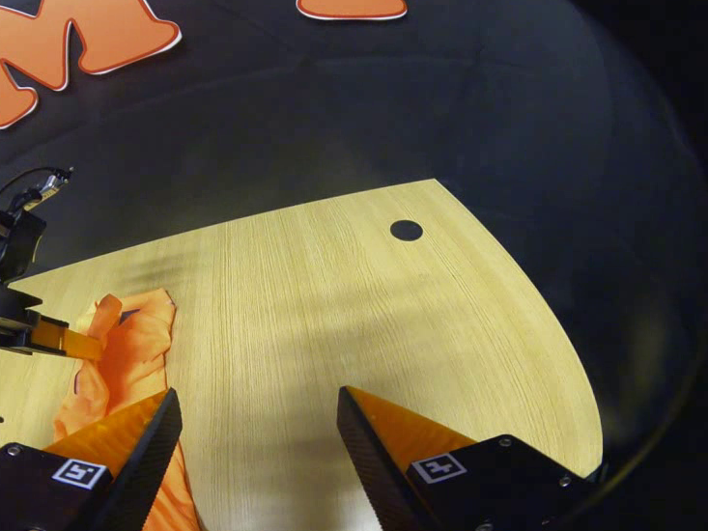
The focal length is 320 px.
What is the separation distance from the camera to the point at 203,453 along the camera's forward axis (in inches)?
9.79

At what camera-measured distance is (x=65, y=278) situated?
18.07 inches

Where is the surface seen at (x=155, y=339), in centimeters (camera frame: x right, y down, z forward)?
(-27.0, 12.2, 35.8)

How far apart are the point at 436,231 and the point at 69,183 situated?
64.8cm

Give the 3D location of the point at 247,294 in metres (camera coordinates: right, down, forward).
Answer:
(-0.153, 0.049, 0.430)

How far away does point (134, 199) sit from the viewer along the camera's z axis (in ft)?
1.44

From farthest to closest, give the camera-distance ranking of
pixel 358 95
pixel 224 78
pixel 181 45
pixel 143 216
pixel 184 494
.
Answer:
1. pixel 143 216
2. pixel 358 95
3. pixel 224 78
4. pixel 181 45
5. pixel 184 494

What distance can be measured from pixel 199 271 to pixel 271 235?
0.482ft

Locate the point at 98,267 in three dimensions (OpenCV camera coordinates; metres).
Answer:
(-0.522, 0.005, 0.481)

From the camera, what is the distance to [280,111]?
1.315 feet

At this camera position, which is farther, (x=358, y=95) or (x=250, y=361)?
(x=358, y=95)

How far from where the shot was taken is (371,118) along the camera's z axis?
0.46 m

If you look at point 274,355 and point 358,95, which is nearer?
point 274,355

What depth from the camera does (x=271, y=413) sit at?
0.30 meters

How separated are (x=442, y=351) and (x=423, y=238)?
0.715 feet

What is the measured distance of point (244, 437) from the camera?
0.27 meters

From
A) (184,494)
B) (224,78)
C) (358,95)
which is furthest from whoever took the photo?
(358,95)

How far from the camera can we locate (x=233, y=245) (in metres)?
0.51

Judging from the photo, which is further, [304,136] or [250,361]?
[304,136]

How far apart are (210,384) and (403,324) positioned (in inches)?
9.95

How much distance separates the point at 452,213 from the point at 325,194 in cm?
24.3

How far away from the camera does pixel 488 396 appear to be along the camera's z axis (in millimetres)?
305

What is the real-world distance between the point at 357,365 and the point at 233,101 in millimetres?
431
